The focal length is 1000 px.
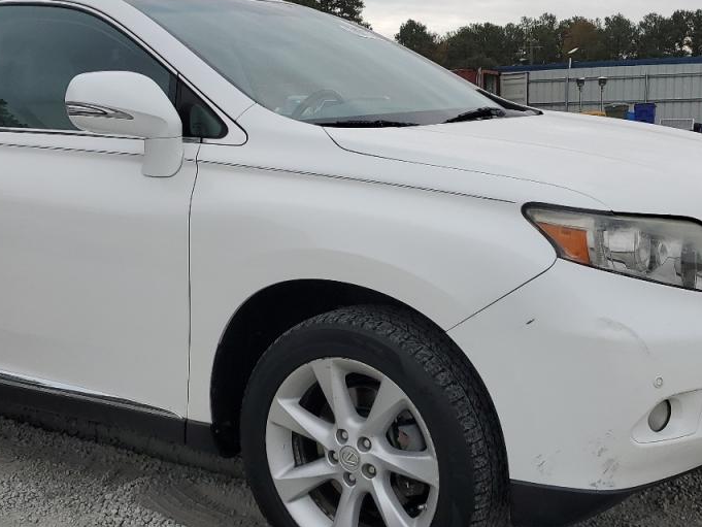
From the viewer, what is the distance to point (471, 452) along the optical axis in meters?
2.46

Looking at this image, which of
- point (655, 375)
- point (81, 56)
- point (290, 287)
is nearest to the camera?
point (655, 375)

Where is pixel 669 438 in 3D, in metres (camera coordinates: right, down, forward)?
(0.75, 0.41, 2.39)

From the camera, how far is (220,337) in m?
2.85

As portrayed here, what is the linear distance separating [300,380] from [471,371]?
1.60ft

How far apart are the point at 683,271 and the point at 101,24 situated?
1.99m

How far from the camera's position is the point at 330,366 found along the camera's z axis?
267cm

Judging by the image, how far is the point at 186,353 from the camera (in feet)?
9.59

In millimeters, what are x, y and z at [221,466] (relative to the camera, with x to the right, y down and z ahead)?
(-488, 761, 3702)

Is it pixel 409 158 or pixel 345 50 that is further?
pixel 345 50

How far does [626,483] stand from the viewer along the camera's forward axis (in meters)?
2.40

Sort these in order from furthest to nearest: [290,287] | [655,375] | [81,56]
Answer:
[81,56] → [290,287] → [655,375]

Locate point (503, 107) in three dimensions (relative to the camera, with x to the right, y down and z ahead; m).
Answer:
(0.56, -0.57, 3.73)

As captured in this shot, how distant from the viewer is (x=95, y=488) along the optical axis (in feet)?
11.5

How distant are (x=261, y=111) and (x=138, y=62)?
509mm

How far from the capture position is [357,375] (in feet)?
8.93

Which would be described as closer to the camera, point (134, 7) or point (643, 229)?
point (643, 229)

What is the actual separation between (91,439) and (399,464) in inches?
73.0

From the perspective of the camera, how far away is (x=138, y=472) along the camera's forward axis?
12.0ft

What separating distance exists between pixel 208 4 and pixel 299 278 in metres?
1.32

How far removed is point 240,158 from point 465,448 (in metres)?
1.03

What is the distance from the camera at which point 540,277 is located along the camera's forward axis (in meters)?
2.36

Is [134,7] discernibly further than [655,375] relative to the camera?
Yes
